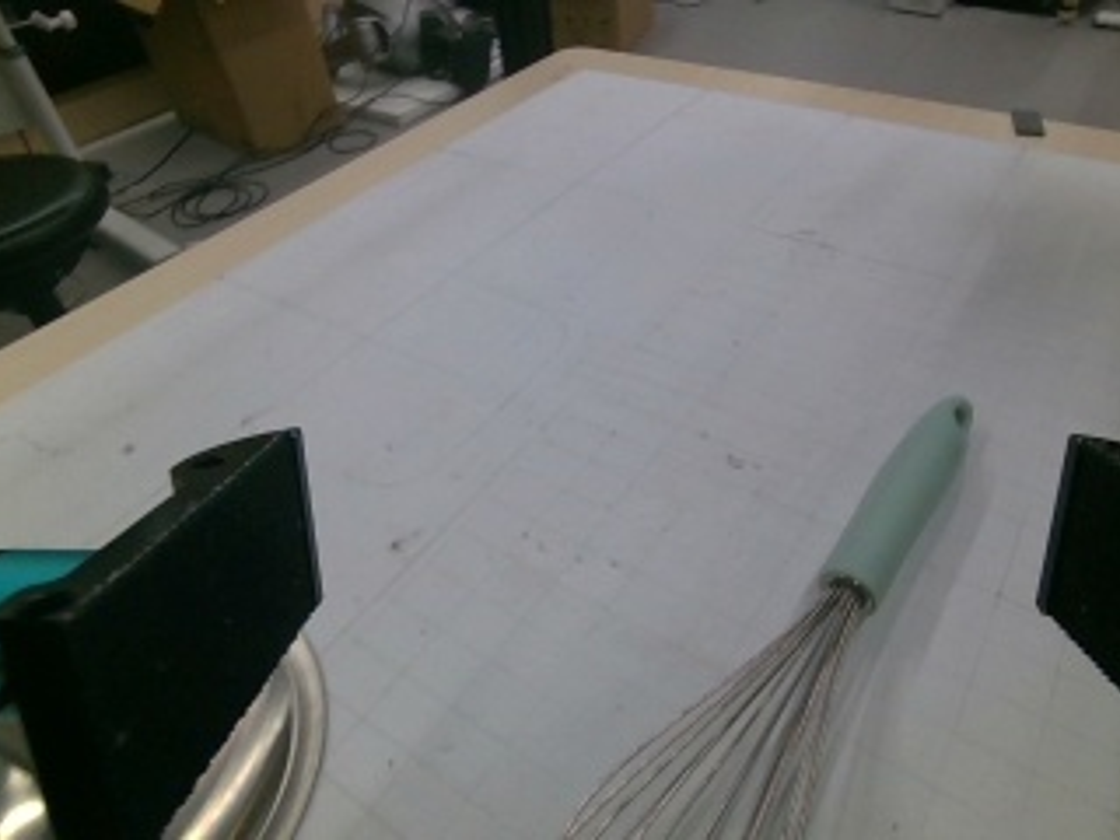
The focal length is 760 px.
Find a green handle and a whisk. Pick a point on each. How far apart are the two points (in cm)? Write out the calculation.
Green handle: at (918, 470), depth: about 29.2 cm
Whisk: at (719, 778), depth: about 23.4 cm
Gap in the image plane: about 12.5 cm
Depth gap = 29.2 - 23.4 = 5.8 cm
Straight-line distance = sqrt(gap in the image plane^2 + depth gap^2) = sqrt(12.5^2 + 5.8^2) = 13.8 cm
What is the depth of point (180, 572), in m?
0.065
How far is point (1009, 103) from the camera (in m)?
2.078
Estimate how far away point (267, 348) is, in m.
0.410
